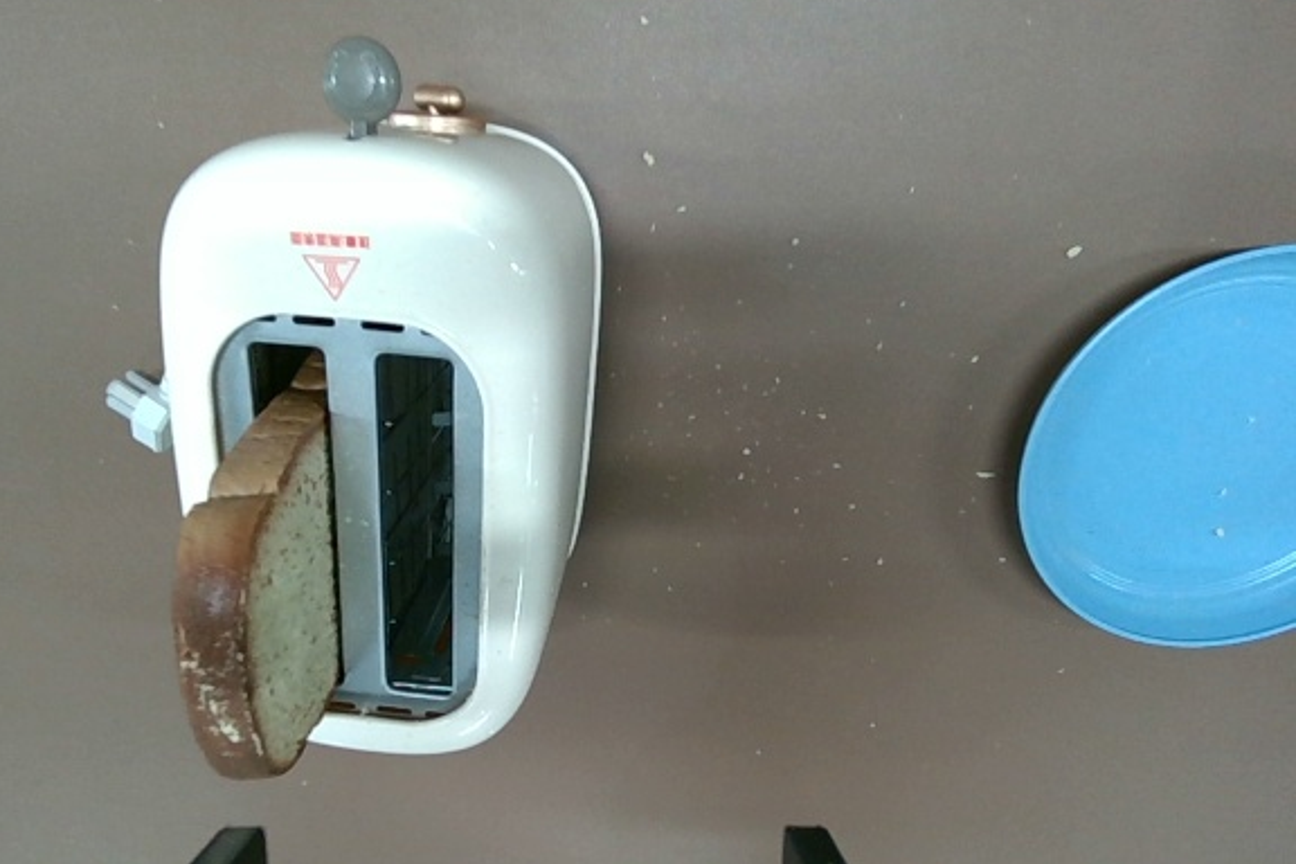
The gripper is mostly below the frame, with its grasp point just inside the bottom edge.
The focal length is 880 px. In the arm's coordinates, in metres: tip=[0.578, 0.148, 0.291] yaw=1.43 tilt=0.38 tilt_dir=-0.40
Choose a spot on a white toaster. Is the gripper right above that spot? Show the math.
White toaster: at (475, 282)
Where the gripper would land: (619, 378)
Error right in the picture ~ -0.032 m
Error up in the picture ~ 0.078 m
Picture right, in the arm's axes = (cos(yaw), sin(yaw)) = (cos(1.43), sin(1.43)) = (0.140, 0.990)
Picture up, in the arm's axes = (-sin(yaw), cos(yaw)) = (-0.990, 0.140)
Move = error right * picture right + error up * picture up = -0.032 * (0.140, 0.990) + 0.078 * (-0.990, 0.140) = (-0.082, -0.021) m
New position = tip + move = (0.578, 0.148) + (-0.082, -0.021) = (0.496, 0.127) m
Distance to move = sqrt((-0.082)**2 + (-0.021)**2) = 0.085 m
Lined up (within 0.02 m)? 0.085 >= 0.02, so no
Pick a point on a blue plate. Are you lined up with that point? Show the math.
Blue plate: at (1173, 448)
Where the gripper would land: (619, 378)
Error right in the picture ~ 0.268 m
Error up in the picture ~ -0.032 m
Picture right, in the arm's axes = (cos(yaw), sin(yaw)) = (cos(1.43), sin(1.43)) = (0.140, 0.990)
Picture up, in the arm's axes = (-sin(yaw), cos(yaw)) = (-0.990, 0.140)
Move = error right * picture right + error up * picture up = 0.268 * (0.140, 0.990) + (-0.032) * (-0.990, 0.140) = (0.069, 0.261) m
New position = tip + move = (0.578, 0.148) + (0.069, 0.261) = (0.647, 0.409) m
Distance to move = sqrt(0.069**2 + 0.261**2) = 0.270 m
Lined up (within 0.02 m)? 0.270 >= 0.02, so no
